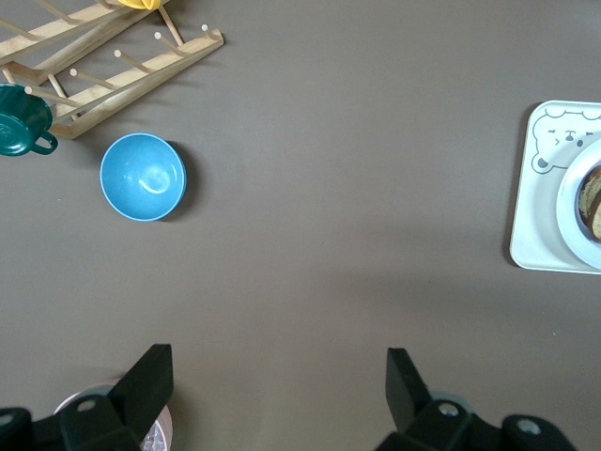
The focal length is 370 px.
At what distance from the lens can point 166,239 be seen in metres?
0.62

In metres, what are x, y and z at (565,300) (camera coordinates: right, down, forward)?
(0.439, 0.118, 0.603)

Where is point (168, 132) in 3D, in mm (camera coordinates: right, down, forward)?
(-224, -162, 603)

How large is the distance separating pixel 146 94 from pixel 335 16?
33.2cm

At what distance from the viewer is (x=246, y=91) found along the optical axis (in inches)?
23.19

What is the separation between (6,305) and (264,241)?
489 millimetres

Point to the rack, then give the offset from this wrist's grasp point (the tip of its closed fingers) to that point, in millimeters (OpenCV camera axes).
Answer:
[128, 82], offset (-253, -283, 378)

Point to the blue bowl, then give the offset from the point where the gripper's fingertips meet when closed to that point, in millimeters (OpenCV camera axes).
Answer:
[143, 177], offset (-254, -149, 433)

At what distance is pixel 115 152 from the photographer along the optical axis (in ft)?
1.84

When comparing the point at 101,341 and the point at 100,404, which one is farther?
the point at 101,341

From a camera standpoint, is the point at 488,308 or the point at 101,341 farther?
the point at 101,341

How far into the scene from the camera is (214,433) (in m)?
0.66

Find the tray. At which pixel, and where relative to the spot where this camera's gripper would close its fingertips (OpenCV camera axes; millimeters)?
(535, 225), offset (390, -68, 426)

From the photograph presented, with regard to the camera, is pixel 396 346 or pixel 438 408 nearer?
pixel 438 408

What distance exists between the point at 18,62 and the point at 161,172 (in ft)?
0.99

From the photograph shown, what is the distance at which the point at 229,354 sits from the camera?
64.3cm

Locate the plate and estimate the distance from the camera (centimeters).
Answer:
(571, 210), 57.3 centimeters

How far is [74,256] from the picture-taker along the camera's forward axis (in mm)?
637

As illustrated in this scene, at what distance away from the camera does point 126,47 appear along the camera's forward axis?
595 millimetres

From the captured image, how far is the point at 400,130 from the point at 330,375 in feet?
1.42

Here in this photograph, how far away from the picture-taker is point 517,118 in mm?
573
